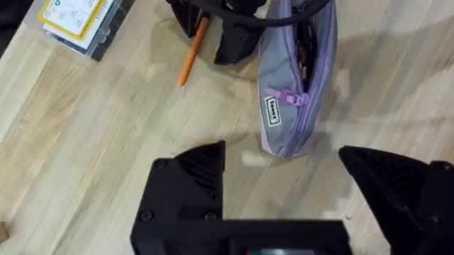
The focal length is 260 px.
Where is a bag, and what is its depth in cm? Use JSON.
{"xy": [291, 102], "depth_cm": 29.9}
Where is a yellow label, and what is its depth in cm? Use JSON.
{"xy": [67, 14], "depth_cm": 40.8}
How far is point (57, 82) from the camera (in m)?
0.439
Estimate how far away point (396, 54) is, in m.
0.375
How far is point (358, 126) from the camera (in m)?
0.370
